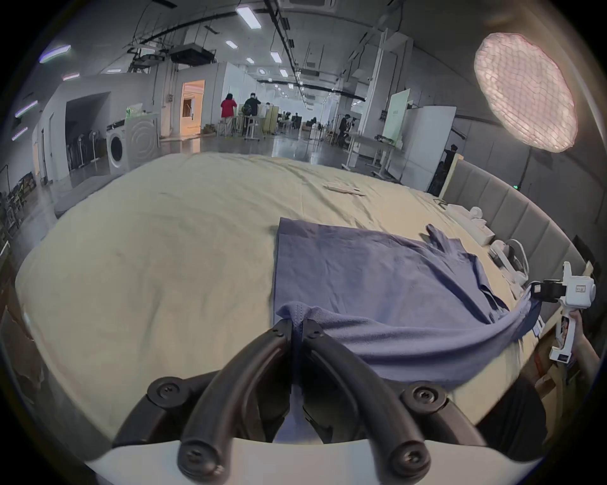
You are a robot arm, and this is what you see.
Is the surface at (419, 313) nearer to the point the photo was taken from than the surface at (423, 179)?
yes
hey which is further back, the surface at (214, 222) or the surface at (355, 126)
the surface at (355, 126)
Which one's further back, the surface at (431, 253) or the surface at (418, 151)?
the surface at (418, 151)
